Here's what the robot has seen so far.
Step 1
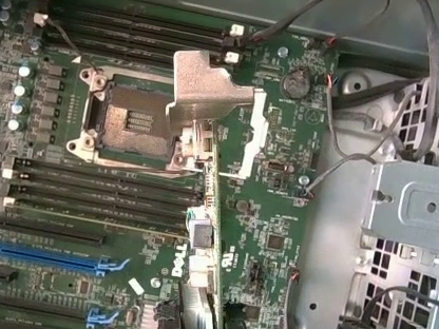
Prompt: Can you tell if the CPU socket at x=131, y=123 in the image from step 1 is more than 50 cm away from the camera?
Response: No.

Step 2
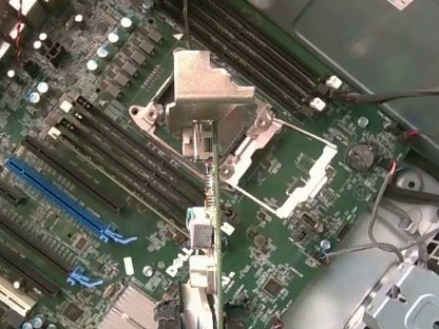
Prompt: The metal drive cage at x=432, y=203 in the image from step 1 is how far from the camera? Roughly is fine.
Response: 26 cm.

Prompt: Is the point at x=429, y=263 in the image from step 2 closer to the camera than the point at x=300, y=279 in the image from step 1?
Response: Yes.

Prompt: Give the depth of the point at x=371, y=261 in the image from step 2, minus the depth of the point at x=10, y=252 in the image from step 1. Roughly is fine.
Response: 6 cm.

